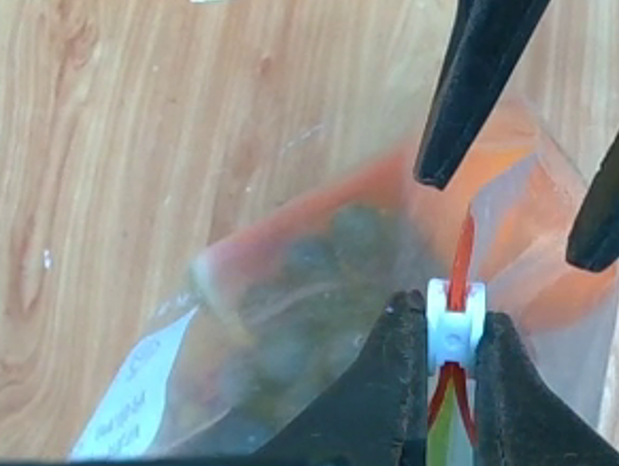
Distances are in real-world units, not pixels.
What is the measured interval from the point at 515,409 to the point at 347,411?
0.062 ft

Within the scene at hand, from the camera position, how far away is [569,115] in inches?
15.29

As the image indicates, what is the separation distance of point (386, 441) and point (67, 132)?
38.7 centimetres

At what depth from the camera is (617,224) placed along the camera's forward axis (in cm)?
12.0

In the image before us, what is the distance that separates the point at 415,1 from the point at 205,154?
130 mm

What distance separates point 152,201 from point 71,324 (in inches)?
2.77

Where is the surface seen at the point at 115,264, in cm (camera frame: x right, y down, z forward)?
(-9.2, 1.5, 42.6)

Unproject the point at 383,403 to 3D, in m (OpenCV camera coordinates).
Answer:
(0.009, 0.019, 0.096)

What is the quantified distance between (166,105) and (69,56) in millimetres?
60

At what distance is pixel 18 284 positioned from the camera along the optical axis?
0.435 metres

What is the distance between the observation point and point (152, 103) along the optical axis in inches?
17.16

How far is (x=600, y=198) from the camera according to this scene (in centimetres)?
12.5

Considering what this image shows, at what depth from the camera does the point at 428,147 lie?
0.399ft

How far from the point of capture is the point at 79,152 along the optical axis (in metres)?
0.440

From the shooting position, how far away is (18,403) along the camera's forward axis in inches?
16.76

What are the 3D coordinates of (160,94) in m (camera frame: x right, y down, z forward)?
(-0.073, -0.070, 0.435)

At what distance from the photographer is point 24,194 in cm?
44.2
